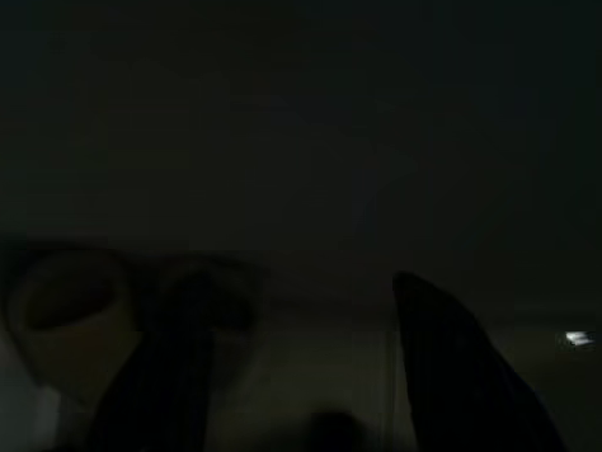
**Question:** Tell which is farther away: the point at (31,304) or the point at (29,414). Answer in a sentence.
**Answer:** Out of the point at (31,304) and the point at (29,414), the one further from the camera is the point at (29,414).

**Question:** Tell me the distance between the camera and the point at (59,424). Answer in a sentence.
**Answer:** The point at (59,424) appears at a camera distance of 0.527 m.

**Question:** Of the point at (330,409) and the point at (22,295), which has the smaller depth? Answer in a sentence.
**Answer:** From the camera's viewpoint, the closer of the point at (330,409) and the point at (22,295) is the point at (22,295).

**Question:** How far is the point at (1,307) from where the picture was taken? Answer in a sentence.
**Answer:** Judging by eye, the point at (1,307) is 0.397 m from the camera.

